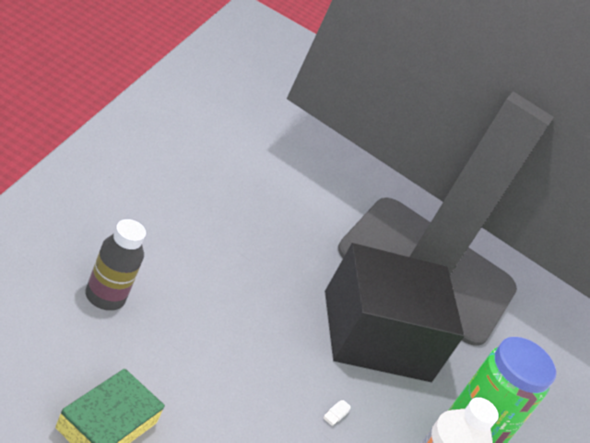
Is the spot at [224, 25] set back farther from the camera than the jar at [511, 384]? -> yes
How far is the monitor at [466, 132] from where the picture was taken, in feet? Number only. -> 4.3
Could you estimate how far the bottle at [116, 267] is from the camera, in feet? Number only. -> 3.7
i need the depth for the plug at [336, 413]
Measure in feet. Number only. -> 3.9
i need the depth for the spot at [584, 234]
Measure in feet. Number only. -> 4.3
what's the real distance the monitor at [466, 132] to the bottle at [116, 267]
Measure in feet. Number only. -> 1.5
